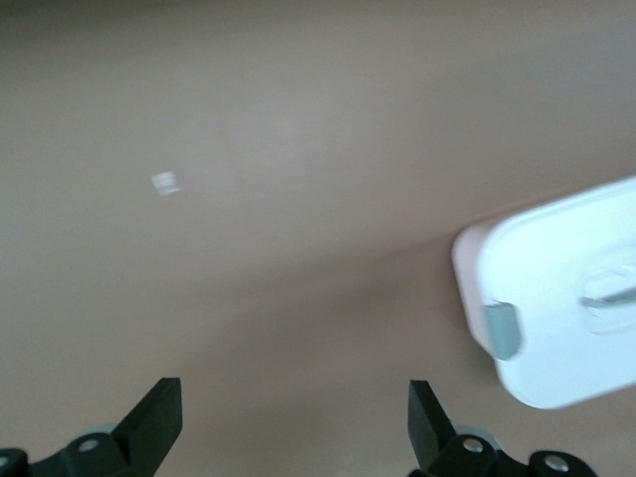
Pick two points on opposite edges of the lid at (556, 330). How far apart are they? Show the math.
Actual size ≈ 25.8 cm
Edges: (556, 202), (556, 406)
Size in the image = 406 − 202 = 204 px
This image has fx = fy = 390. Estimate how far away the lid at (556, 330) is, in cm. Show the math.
Depth = focal length × actual size / size in the image = 390 × 25.8 / 204 = 49.3 cm
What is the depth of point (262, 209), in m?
0.535
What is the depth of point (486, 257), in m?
0.454
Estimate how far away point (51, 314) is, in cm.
53.1
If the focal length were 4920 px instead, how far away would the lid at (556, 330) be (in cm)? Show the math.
Depth = focal length × actual size / size in the image = 4920 × 25.8 / 204 = 622.2 cm
